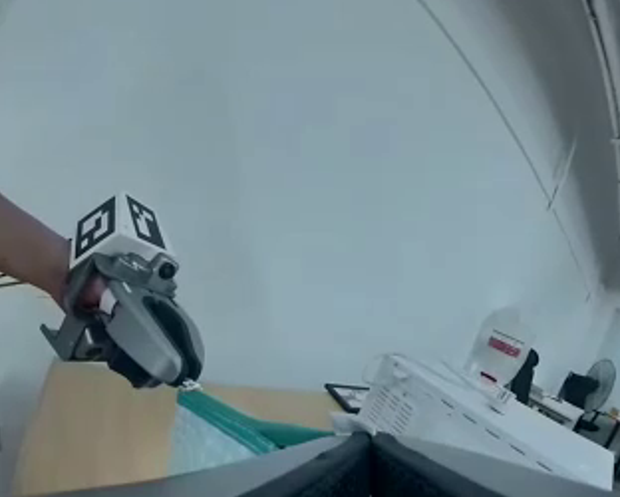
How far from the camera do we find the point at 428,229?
115.6 centimetres

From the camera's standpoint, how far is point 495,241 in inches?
56.13

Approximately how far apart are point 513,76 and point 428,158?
83.3 cm

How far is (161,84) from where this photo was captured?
665mm

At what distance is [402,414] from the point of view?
0.481 meters

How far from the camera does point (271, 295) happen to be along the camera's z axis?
897 millimetres

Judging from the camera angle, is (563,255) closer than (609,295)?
Yes

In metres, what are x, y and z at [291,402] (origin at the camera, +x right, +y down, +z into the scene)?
(-0.063, 0.416, 0.761)

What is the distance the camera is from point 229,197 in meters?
0.796

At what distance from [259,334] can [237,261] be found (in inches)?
9.37

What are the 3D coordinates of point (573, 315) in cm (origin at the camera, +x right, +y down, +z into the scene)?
(304.6, 71.8, 260.9)

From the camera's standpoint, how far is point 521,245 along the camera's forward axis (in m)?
1.593

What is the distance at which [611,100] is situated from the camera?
121.0cm

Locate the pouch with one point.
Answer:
(235, 420)

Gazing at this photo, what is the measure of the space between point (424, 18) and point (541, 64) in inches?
42.21

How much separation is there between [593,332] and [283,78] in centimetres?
550.1

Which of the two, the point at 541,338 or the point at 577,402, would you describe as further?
the point at 577,402

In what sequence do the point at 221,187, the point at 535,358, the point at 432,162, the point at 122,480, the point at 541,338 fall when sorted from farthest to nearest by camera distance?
the point at 541,338, the point at 535,358, the point at 432,162, the point at 221,187, the point at 122,480
